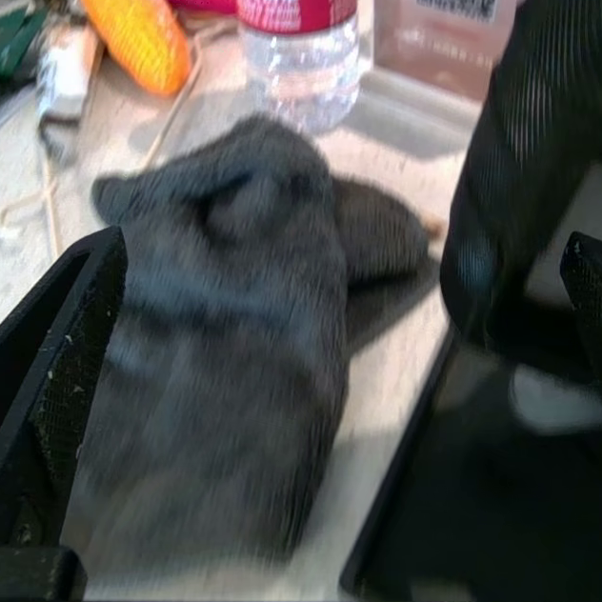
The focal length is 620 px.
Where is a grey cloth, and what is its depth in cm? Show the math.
Pixel: (279, 260)
Opposite edges: (236, 555), (273, 122)
Span in the image = √((273 − 236)² + (555 − 122)²) = 435 px
True span ≈ 16.3 cm
Distance = focal length × true span ÷ span in the image = 620 × 16.3 ÷ 435 = 23.2 cm
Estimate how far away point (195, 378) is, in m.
0.231
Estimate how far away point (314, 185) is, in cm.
24.2
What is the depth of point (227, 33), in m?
0.419
